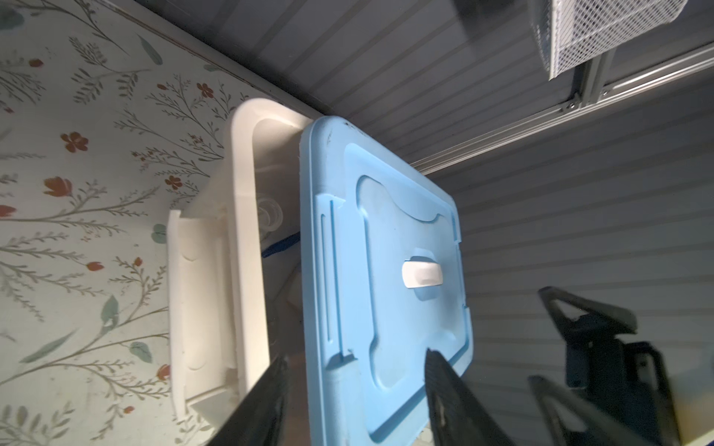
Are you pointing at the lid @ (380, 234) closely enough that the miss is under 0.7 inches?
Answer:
no
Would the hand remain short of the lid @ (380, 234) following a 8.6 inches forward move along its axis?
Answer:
no
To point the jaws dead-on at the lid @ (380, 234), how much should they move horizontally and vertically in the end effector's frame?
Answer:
right by 0.9 inches, down by 0.9 inches
